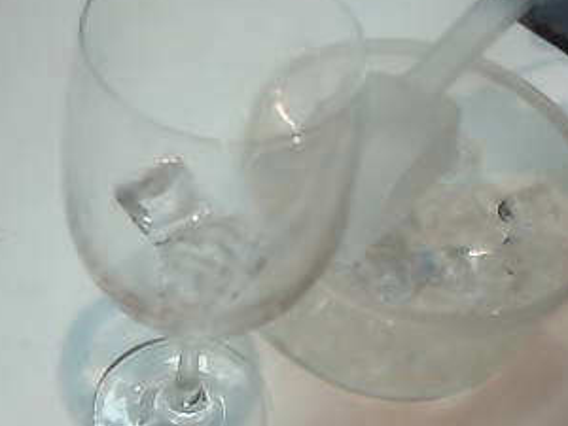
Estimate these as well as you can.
- camera depth of the shovel at (411, 122): 15.5 inches
- camera depth of the surface at (279, 364): 14.7 inches
- the surface at (103, 396) distance to camera: 13.8 inches
- viewer distance to the surface at (209, 298): 9.0 inches
